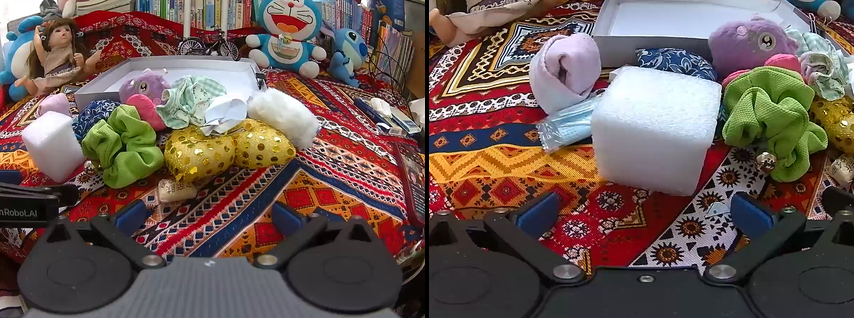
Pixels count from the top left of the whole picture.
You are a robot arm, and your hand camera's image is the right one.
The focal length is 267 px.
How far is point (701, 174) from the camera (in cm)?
16.7
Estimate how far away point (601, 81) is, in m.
0.240
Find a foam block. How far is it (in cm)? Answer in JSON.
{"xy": [655, 127], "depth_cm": 12.5}
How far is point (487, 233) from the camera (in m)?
0.077
